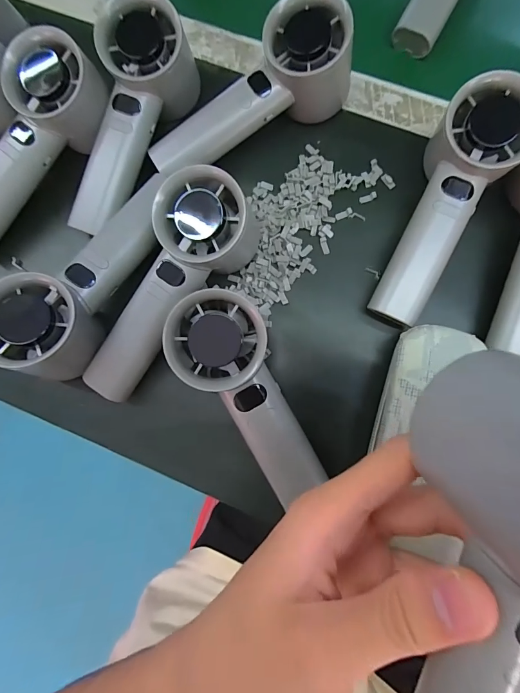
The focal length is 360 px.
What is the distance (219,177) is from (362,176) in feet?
0.389

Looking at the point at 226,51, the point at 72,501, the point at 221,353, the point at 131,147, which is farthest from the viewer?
the point at 72,501

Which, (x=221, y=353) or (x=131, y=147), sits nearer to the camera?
(x=221, y=353)

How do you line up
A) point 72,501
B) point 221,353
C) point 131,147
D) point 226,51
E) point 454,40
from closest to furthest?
point 221,353
point 131,147
point 226,51
point 454,40
point 72,501

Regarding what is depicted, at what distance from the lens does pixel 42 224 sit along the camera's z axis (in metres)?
0.281

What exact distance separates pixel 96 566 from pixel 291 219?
4.287ft

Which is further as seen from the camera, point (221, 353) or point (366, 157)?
point (366, 157)

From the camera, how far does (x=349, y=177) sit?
10.36 inches

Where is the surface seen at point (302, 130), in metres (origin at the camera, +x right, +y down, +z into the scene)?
(0.033, -0.169, 0.273)

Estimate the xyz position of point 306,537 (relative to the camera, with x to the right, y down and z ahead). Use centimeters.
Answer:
(1.7, 6.9, 13.3)

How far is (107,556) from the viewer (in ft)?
3.926

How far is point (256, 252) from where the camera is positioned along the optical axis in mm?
262

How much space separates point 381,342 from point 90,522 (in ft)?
4.186

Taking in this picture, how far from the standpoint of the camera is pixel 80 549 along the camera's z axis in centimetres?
117.2

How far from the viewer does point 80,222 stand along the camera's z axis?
25.6 centimetres

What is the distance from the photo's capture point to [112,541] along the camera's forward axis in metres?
1.218

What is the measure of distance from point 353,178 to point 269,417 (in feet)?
0.614

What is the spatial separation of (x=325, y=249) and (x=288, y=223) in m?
0.034

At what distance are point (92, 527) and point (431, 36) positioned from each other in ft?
4.638

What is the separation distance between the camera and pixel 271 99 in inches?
9.43

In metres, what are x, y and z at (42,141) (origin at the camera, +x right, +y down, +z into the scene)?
(-0.151, -0.143, 0.251)

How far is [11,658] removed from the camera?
1.021m

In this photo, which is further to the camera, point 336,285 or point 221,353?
point 336,285
